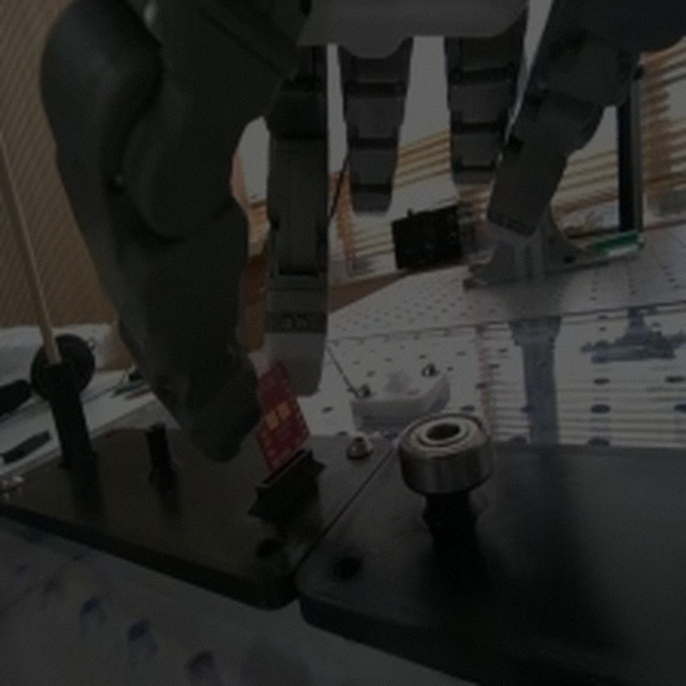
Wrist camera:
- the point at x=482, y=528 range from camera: 10.2 cm
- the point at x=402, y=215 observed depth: 269.7 cm
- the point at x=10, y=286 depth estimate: 205.9 cm
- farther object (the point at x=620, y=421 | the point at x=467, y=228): The point at x=467, y=228
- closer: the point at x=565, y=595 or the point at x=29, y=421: The point at x=565, y=595
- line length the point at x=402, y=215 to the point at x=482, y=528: 269.3 cm
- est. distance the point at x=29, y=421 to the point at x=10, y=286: 177.4 cm
